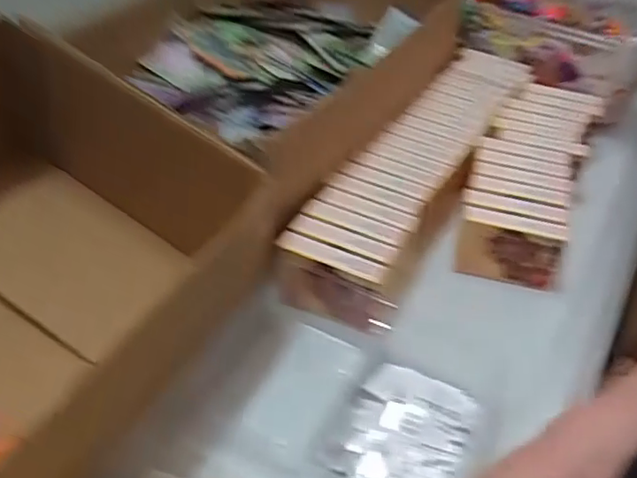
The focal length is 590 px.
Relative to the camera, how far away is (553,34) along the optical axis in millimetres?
758

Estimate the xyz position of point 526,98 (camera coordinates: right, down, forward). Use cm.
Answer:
(24.5, -16.5, 70.0)

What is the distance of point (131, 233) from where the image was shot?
56.3cm

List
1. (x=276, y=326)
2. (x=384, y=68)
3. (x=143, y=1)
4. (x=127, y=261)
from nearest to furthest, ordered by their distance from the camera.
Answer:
(x=276, y=326), (x=127, y=261), (x=384, y=68), (x=143, y=1)

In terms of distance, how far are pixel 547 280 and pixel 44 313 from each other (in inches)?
18.94

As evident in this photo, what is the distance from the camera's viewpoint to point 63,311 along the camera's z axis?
0.583 meters

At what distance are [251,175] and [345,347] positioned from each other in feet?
0.555

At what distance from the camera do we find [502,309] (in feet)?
1.882

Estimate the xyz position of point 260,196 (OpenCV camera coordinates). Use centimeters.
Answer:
(-4.4, -3.2, 44.7)

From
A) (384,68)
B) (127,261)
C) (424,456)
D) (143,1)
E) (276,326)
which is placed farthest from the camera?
(143,1)

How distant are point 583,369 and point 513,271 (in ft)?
0.452

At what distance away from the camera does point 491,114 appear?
2.186 feet

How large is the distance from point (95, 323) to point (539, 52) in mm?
623

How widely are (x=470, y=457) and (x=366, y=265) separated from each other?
0.164 metres

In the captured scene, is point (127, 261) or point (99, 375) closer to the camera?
point (99, 375)

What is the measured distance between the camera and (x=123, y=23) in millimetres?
740

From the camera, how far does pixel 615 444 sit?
0.272 meters

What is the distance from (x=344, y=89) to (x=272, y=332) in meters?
0.283

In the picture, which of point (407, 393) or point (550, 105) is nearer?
point (407, 393)

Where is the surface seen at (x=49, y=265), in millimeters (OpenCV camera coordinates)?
(-261, 26, 577)

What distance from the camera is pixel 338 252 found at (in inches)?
19.56

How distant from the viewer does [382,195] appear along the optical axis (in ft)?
1.815

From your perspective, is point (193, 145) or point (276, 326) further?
point (276, 326)
